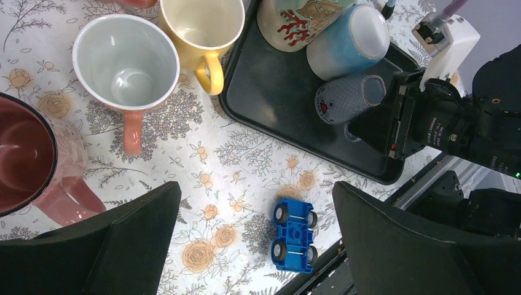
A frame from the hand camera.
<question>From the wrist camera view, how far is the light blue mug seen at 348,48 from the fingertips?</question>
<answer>approximately 10.5 inches</answer>
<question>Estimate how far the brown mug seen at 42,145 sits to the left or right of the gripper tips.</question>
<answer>left 9.0 inches</answer>
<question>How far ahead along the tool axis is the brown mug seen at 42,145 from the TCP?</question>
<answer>approximately 3.9 inches</answer>
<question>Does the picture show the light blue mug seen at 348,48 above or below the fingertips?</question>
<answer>above</answer>
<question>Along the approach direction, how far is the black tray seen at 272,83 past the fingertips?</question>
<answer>approximately 9.6 inches</answer>
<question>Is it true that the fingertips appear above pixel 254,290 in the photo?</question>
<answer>yes</answer>
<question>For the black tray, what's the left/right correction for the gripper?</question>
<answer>right 0.7 inches</answer>
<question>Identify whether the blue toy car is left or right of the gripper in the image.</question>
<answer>right</answer>
